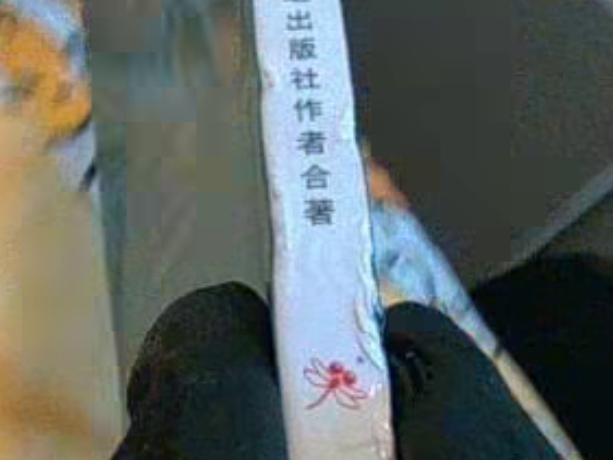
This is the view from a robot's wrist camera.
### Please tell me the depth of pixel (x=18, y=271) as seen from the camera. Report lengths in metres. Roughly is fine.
0.30 meters

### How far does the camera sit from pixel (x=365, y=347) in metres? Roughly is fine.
0.08 meters

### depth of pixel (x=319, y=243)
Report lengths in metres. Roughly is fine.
0.08 meters

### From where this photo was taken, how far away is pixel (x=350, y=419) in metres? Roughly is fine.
0.08 meters

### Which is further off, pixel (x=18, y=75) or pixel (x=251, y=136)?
Pixel (x=18, y=75)

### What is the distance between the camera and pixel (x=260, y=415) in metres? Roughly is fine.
0.07 meters

